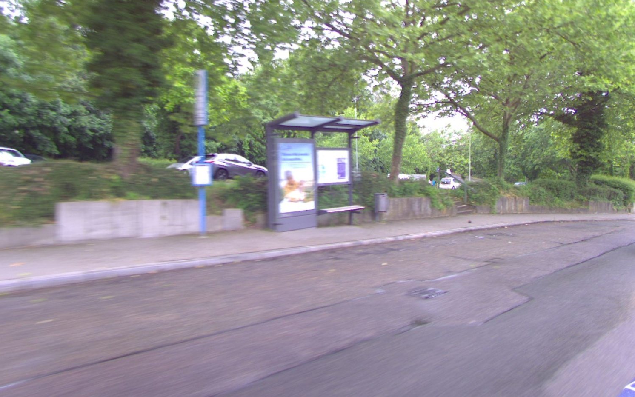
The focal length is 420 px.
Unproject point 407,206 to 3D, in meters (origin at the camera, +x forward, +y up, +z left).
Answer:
(15.15, -0.27, -3.20)

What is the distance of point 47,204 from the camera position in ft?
24.9

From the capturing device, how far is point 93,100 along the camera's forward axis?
8.55 meters

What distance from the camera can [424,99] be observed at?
22.0m

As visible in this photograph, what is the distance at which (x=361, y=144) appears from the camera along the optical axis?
62651 mm

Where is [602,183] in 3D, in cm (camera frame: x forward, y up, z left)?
(2769, 93, -1814)

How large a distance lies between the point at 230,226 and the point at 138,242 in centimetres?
249

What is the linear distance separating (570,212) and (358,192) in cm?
1478

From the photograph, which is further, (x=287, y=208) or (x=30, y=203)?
(x=287, y=208)

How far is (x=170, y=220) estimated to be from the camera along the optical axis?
9119 mm

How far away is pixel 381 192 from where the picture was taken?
47.0ft

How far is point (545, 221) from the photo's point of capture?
57.7 ft

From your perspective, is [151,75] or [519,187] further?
[519,187]

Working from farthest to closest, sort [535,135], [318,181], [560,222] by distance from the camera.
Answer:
[535,135]
[560,222]
[318,181]

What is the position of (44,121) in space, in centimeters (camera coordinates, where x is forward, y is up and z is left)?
(3043, 549, 2037)

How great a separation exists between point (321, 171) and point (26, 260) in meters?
7.25

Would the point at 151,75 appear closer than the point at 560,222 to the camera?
Yes

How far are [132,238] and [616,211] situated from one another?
27.6 metres

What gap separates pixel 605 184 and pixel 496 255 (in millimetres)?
26863

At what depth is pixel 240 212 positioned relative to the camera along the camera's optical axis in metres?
10.3

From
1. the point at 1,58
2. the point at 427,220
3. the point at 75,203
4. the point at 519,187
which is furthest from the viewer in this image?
the point at 519,187

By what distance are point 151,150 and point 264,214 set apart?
1464 inches

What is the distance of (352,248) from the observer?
9.59m
